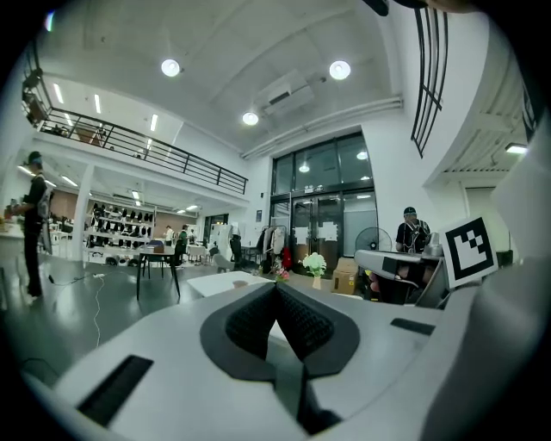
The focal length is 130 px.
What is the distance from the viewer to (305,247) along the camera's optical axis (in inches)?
167.63

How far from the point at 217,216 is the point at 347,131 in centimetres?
777.5

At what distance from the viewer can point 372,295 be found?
2.028 metres

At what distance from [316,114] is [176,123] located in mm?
5389

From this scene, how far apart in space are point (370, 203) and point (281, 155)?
4097 millimetres

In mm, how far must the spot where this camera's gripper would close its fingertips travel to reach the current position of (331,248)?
4111

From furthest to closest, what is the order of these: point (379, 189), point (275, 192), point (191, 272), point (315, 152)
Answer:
point (275, 192)
point (315, 152)
point (191, 272)
point (379, 189)

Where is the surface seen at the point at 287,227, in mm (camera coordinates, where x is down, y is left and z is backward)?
(353, -492, -4737)

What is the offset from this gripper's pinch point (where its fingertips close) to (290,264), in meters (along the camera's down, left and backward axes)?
(1.453, -0.509, -3.944)

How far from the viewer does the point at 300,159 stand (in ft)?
16.384

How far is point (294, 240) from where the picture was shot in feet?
14.933

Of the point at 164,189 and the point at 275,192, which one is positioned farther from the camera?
the point at 275,192

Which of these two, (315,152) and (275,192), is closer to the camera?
(315,152)

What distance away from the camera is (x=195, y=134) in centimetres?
421.3

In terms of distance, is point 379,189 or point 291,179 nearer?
point 379,189

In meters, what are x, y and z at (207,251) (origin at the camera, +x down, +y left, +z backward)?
(1.795, 3.670, -6.550)

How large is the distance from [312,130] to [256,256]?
17.498ft

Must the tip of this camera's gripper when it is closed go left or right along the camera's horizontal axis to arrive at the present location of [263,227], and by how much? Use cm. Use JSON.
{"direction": "left", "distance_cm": 42.1}

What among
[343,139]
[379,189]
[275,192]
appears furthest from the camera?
[275,192]

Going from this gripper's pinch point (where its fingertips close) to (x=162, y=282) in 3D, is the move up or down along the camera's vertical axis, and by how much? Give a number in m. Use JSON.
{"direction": "down", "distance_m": 1.403}

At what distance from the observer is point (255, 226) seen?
5307 mm

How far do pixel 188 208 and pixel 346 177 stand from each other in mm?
7094

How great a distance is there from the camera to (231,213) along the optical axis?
6.572 m

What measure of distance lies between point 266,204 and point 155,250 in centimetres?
406.3

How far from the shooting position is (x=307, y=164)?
476.7 cm

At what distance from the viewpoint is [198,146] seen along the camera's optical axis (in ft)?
14.249

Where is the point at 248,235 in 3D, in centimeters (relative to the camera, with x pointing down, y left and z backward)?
(74.0, 111.1, -545.9)
